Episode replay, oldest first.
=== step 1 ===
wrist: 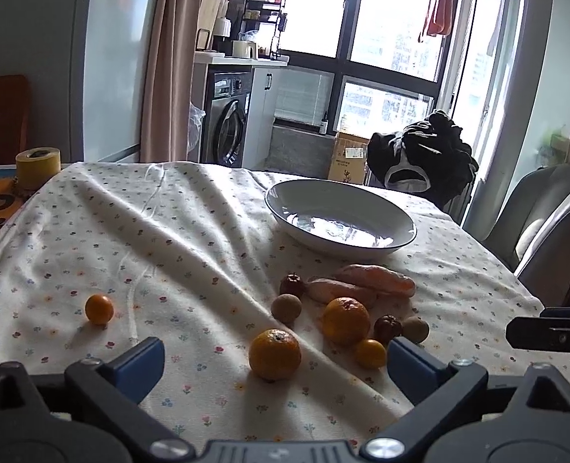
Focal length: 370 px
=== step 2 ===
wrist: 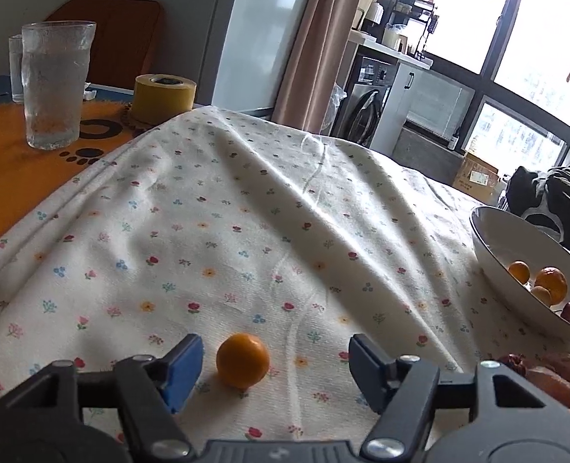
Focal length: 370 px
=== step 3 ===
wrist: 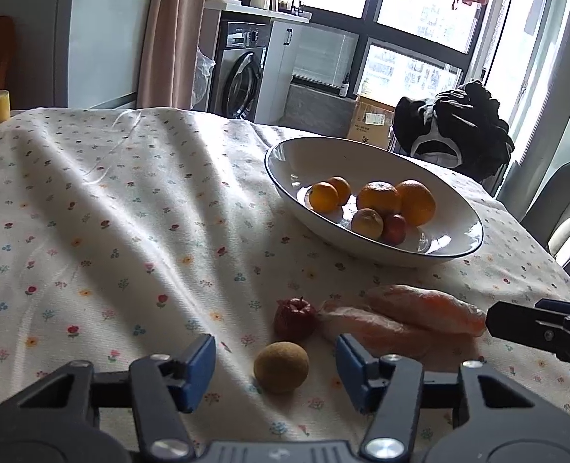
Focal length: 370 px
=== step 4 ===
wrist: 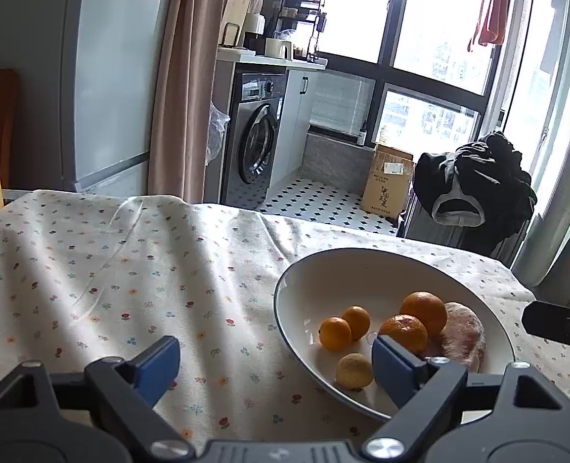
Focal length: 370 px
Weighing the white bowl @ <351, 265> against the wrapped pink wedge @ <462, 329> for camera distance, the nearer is the wrapped pink wedge.
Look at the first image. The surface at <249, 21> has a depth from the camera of 2648 mm.
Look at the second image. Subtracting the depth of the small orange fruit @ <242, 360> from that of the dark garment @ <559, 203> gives 843 mm.
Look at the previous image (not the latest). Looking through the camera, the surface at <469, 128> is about 1059 mm away.
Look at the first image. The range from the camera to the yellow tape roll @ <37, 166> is 475 mm.
